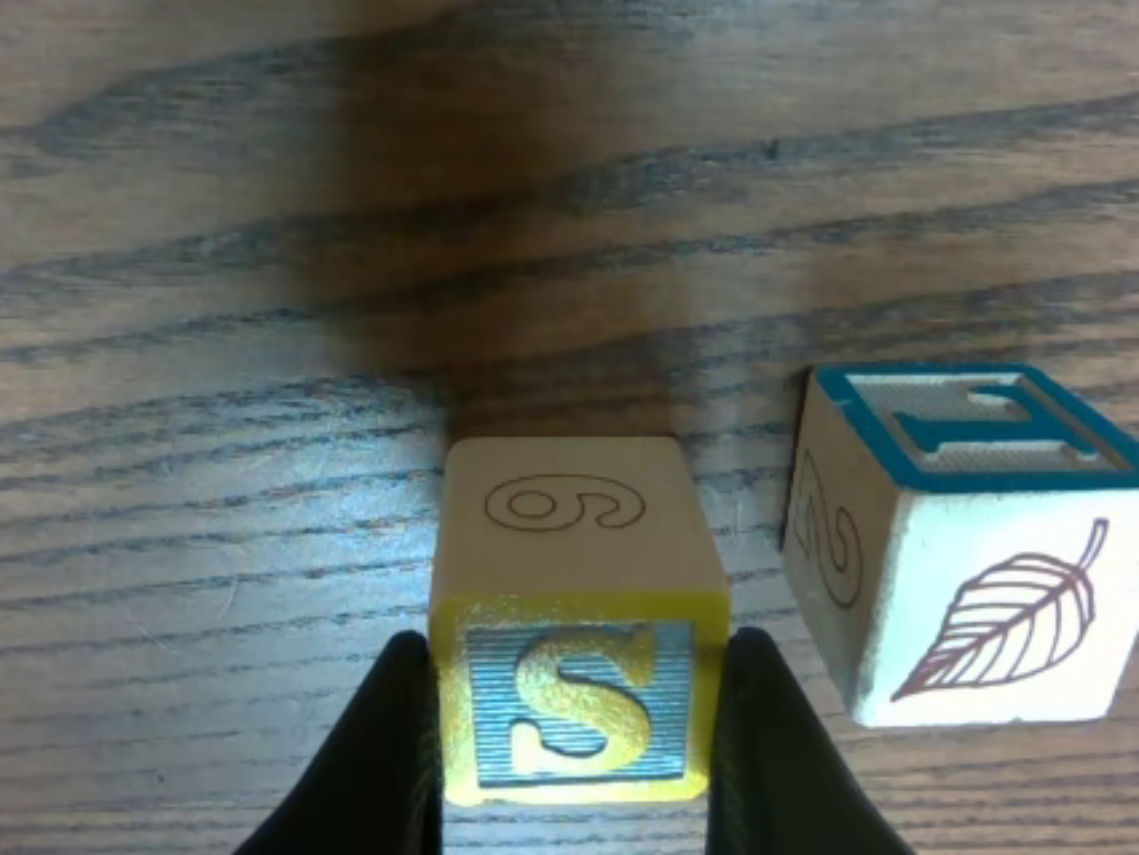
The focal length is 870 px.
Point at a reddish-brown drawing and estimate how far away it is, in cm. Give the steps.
Pixel: (540, 502)
Edges: (486, 502), (644, 502)
Span in pixels = 644 - 486 = 158 px
Physical span ≈ 1.7 cm
Distance = focal length × physical span / span in pixels = 870 × 1.7 / 158 = 9.4 cm
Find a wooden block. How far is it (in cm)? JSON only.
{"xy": [580, 612], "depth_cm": 8.4}
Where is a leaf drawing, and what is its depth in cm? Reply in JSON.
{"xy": [1022, 612], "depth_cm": 8.7}
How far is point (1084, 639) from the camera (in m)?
0.089
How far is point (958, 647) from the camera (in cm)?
8.9
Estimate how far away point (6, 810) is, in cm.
13.0
